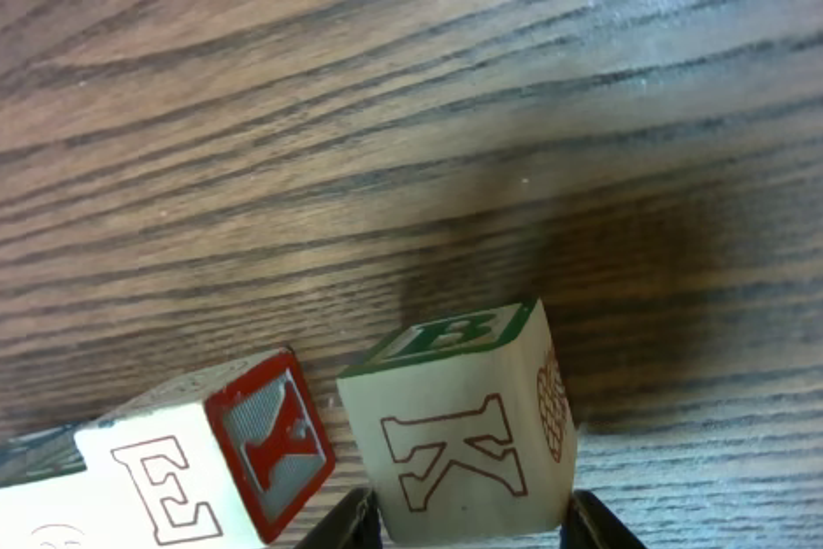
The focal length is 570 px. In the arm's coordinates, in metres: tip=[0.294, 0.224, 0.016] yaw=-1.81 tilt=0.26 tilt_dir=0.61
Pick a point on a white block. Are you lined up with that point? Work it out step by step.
White block: at (453, 393)
Spot straight below the gripper: (469, 522)
Error right in the picture ≈ -0.001 m
Error up in the picture ≈ 0.025 m
Picture right, in the arm's axes = (cos(yaw), sin(yaw)) = (cos(-1.81), sin(-1.81)) = (-0.237, -0.972)
Picture up, in the arm's axes = (-sin(yaw), cos(yaw)) = (0.972, -0.237)
Move = error right × picture right + error up × picture up = -0.001 × (-0.237, -0.972) + 0.025 × (0.972, -0.237) = (0.025, -0.005) m
Target = tip + move = (0.294, 0.224) + (0.025, -0.005) = (0.319, 0.219) m
Length of the move = √(0.025² + (-0.005)²) = 0.025 m
Lined up (within 0.02 m)? 0.025 ≥ 0.02, so no
